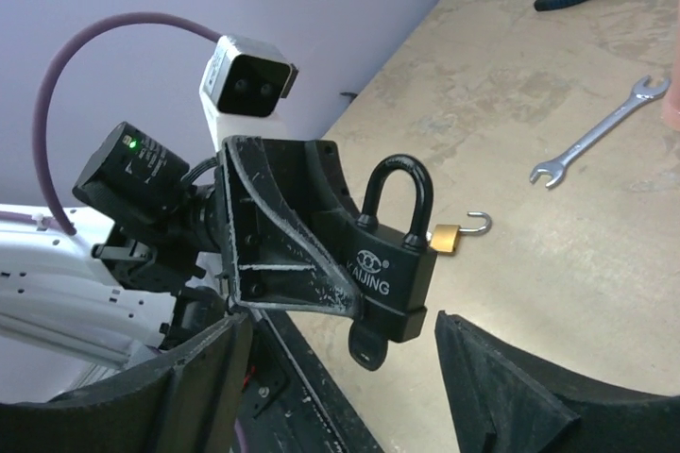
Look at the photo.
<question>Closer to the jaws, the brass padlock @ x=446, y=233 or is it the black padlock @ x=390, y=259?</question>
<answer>black padlock</answer>
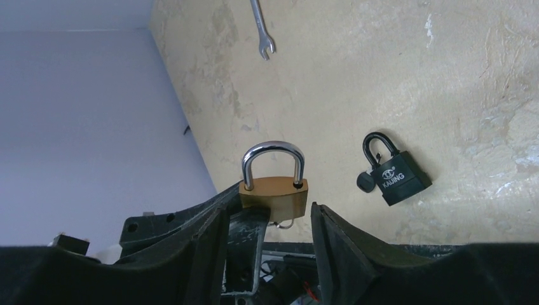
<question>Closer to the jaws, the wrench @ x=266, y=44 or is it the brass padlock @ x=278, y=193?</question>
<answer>brass padlock</answer>
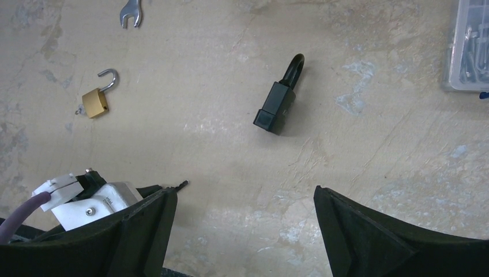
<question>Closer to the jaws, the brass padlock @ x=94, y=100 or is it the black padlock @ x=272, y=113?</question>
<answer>black padlock</answer>
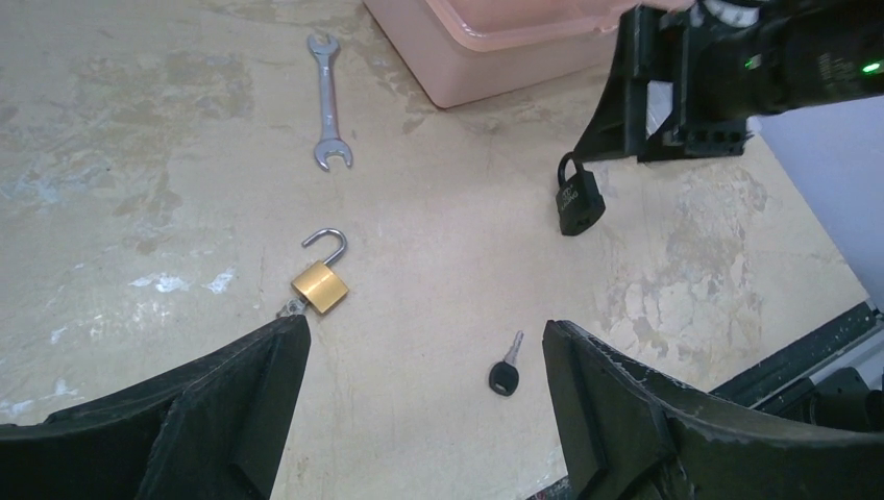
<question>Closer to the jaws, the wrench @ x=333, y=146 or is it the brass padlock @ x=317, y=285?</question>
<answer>brass padlock</answer>
